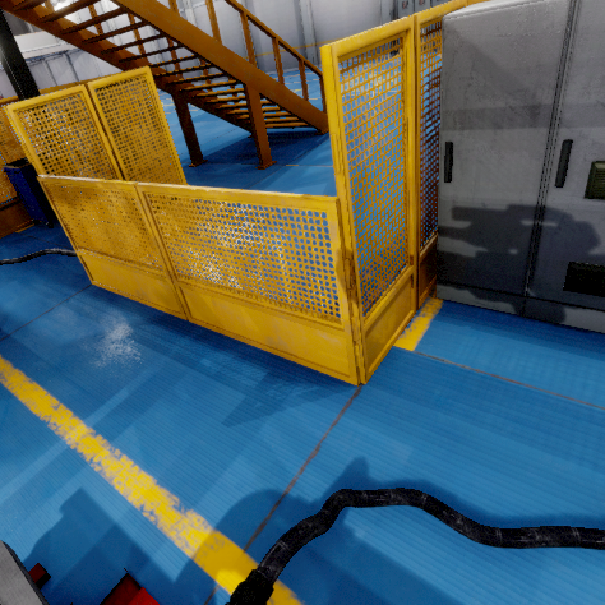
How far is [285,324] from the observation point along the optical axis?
10.8 feet

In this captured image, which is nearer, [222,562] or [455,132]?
[222,562]

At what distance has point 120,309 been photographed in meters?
4.62

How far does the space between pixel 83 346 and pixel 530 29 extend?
448cm

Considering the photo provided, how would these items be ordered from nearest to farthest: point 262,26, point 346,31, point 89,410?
point 89,410
point 262,26
point 346,31

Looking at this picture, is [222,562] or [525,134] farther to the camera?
[525,134]

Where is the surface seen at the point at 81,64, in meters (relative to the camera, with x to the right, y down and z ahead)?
(-18.16, -19.46, 31.36)

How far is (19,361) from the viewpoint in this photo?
13.4ft

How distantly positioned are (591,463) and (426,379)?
102 cm

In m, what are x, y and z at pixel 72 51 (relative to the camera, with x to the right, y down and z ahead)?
(-18.60, -20.19, 30.79)

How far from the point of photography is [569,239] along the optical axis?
9.79ft

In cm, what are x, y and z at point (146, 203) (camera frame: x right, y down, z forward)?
(-137, -86, 342)

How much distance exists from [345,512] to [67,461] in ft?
6.87

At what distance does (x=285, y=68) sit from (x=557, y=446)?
2368 centimetres

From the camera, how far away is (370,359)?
321cm

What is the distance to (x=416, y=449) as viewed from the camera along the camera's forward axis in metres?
2.68

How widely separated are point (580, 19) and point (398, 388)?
2.43 meters

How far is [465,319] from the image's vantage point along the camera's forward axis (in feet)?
11.8

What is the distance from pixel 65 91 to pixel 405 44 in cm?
398

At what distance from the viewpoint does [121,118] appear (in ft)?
16.8

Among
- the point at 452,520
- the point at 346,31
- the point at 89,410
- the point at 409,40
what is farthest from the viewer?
the point at 346,31

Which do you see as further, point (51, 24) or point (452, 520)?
point (51, 24)

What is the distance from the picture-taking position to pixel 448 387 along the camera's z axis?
3048 mm
